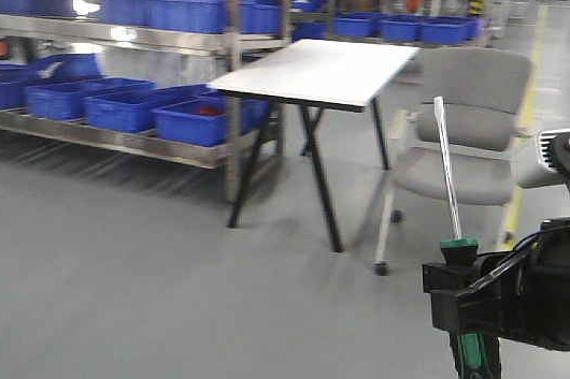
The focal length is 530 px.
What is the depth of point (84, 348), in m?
1.88
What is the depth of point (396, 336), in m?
1.91
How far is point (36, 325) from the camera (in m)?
1.99
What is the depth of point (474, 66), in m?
2.30
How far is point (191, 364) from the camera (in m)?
1.81
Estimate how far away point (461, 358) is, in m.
0.36
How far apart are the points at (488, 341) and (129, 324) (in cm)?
182.1
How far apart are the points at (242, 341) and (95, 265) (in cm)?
81.2
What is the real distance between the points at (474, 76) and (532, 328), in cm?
225.9
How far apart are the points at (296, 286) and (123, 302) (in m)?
0.71
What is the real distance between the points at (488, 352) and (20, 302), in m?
2.09
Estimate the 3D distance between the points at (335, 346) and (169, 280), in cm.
76.7
